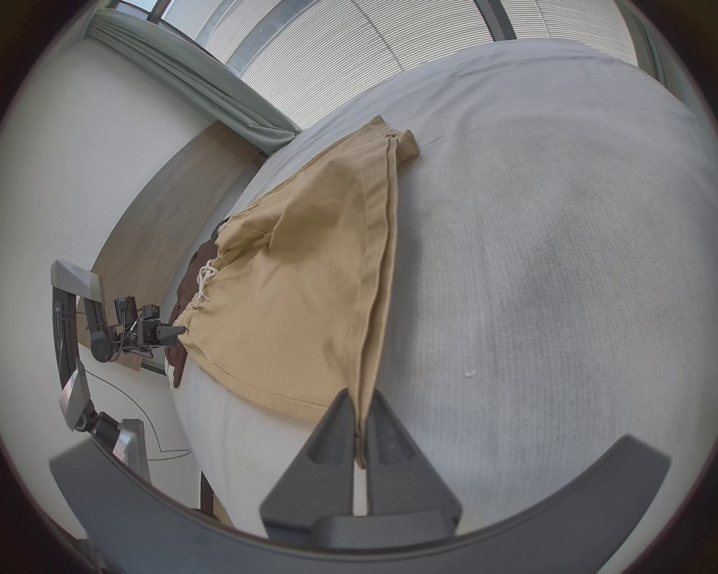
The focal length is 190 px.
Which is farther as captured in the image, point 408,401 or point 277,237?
point 277,237

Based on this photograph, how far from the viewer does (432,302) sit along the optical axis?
0.342 feet

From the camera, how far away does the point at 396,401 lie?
9.1cm

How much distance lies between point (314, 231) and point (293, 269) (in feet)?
0.14

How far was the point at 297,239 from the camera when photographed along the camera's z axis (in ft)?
0.61

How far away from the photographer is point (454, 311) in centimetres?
9.5

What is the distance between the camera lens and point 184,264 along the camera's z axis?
2.480ft

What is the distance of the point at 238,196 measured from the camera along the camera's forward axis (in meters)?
1.01

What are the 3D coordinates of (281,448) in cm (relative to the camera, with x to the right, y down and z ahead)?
(-5.8, 12.3, 11.5)

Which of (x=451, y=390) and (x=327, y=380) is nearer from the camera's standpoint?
(x=451, y=390)

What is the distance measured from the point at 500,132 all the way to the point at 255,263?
1.009 ft

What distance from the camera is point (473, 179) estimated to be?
0.394ft

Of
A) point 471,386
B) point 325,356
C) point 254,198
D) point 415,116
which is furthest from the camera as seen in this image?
point 254,198

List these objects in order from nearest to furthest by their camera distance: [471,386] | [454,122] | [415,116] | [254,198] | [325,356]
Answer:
[471,386], [325,356], [454,122], [415,116], [254,198]

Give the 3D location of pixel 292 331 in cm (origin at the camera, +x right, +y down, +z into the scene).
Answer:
(-5.3, 3.6, 15.1)

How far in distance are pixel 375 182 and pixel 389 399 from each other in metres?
0.14

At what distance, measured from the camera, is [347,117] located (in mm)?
482

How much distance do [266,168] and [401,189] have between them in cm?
103.4

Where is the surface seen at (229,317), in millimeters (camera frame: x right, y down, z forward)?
(-170, 40, 227)

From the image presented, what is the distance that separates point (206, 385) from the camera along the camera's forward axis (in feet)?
0.77

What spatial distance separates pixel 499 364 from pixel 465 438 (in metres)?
0.04

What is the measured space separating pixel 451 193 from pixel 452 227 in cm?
3.4

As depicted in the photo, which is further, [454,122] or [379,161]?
[454,122]
